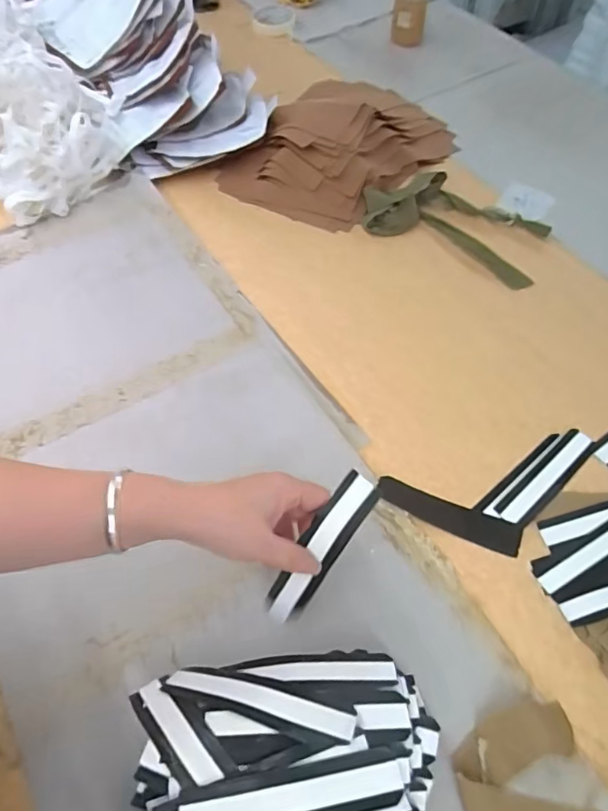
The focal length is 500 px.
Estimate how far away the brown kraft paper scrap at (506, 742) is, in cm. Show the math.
Opposite edges: (453, 768), (567, 717)
Real size ≈ 9.4 cm
Size in the image = sqrt((567 - 453)^2 + (768 - 717)^2) = 125 px
Distance from the camera = focal length * real size / size in the image = 500 * 9.4 / 125 = 37.6 cm
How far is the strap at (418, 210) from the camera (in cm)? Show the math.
Opposite edges: (363, 216), (533, 283)
Real size ≈ 25.4 cm
Size in the image = sqrt((533 - 363)^2 + (283 - 216)^2) = 183 px
Distance from the camera = focal length * real size / size in the image = 500 * 25.4 / 183 = 69.4 cm
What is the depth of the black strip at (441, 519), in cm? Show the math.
Opposite edges: (377, 487), (520, 544)
Real size ≈ 14.7 cm
Size in the image = sqrt((520 - 377)^2 + (544 - 487)^2) = 154 px
Distance from the camera = focal length * real size / size in the image = 500 * 14.7 / 154 = 47.7 cm
